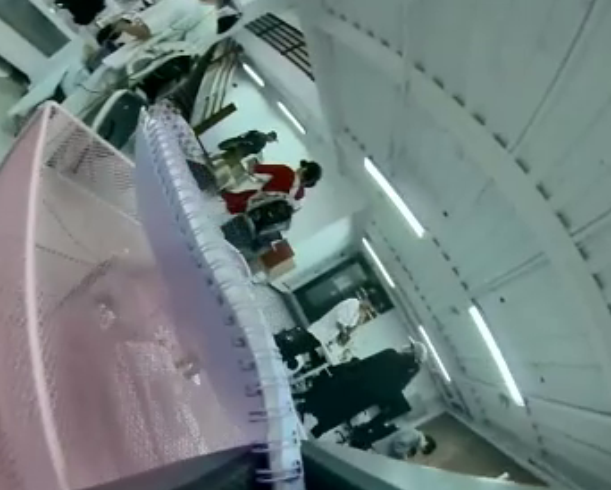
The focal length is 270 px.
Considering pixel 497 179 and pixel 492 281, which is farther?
pixel 492 281

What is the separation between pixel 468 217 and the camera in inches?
106.47

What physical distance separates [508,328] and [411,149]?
2.34 metres

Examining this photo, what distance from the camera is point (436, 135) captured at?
2565 millimetres

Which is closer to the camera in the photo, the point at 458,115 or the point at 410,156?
the point at 458,115

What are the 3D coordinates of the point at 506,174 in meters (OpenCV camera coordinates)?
(1.440, -0.576, 1.790)

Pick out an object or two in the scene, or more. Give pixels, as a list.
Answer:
- spiral binding (258,374)

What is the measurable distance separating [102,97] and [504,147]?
2.63 metres

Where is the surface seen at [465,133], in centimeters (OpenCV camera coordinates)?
(122.1, -90.8, 198.3)

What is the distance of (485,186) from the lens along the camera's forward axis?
2.27m

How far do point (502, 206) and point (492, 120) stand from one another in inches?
28.75

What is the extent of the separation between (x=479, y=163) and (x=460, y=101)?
561 millimetres

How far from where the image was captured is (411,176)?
3.48m

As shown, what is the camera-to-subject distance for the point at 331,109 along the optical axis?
4.24 m

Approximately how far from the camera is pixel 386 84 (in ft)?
9.34

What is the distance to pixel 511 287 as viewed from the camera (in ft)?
7.92

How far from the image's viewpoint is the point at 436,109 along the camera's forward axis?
211.7 centimetres
